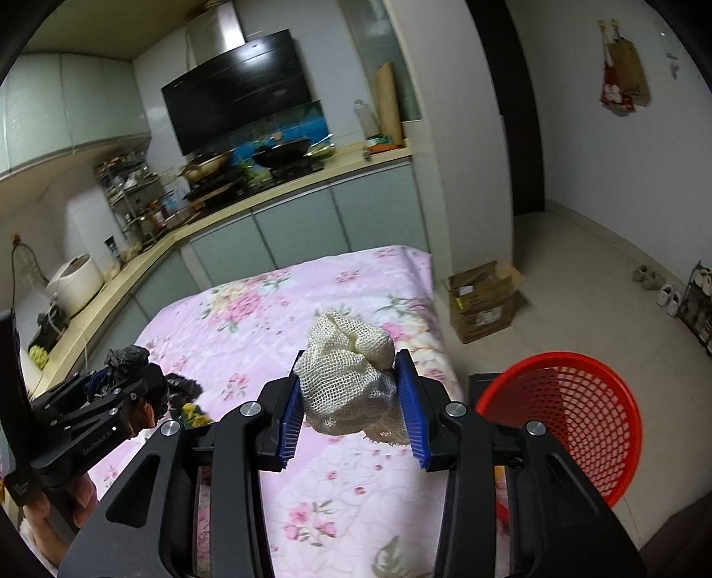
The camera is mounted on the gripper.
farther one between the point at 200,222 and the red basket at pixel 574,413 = the point at 200,222
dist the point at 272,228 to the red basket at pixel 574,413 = 1.225 meters
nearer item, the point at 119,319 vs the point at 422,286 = the point at 422,286
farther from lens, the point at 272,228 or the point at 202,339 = the point at 272,228
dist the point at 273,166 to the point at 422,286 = 1.166 meters
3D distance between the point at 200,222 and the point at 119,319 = 0.607 meters
